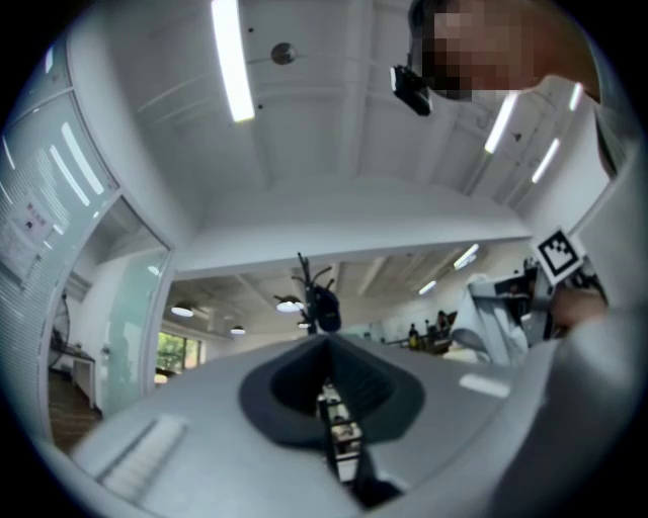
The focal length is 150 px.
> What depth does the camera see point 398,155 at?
The depth is 2.21 meters.
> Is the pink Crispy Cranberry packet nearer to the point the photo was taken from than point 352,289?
I can't spot any pink Crispy Cranberry packet.
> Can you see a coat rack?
Yep.
